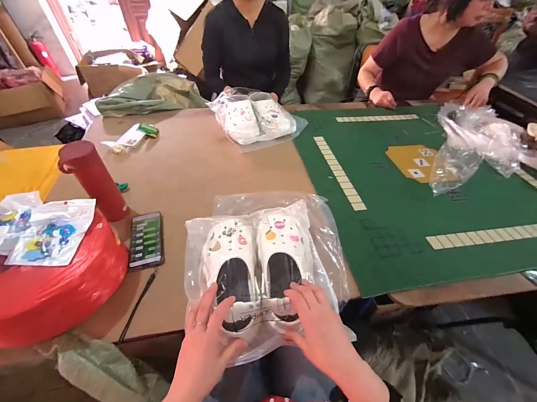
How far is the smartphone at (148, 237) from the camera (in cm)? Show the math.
Opposite edges: (144, 214), (147, 268)
True size across the line of sight ≈ 13.9 cm
Size in the image = √((147 − 144)² + (268 − 214)²) = 54 px
Focal length ≈ 240 px
Distance = focal length × true size ÷ size in the image = 240 × 13.9 ÷ 54 = 61.8 cm
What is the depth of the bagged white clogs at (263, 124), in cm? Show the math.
Opposite edges: (235, 87), (277, 144)
True size across the line of sight ≈ 29.9 cm
Size in the image = √((277 − 235)² + (144 − 87)²) = 71 px
Distance = focal length × true size ÷ size in the image = 240 × 29.9 ÷ 71 = 101.1 cm
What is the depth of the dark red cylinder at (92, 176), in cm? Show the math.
Opposite edges: (69, 143), (113, 222)
True size across the line of sight ≈ 21.9 cm
Size in the image = √((113 − 69)² + (222 − 143)²) = 90 px
Distance = focal length × true size ÷ size in the image = 240 × 21.9 ÷ 90 = 58.4 cm
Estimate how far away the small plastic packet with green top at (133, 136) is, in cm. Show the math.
Opposite edges: (109, 147), (154, 126)
True size across the line of sight ≈ 18.7 cm
Size in the image = √((154 − 109)² + (147 − 126)²) = 50 px
Distance = focal length × true size ÷ size in the image = 240 × 18.7 ÷ 50 = 89.8 cm
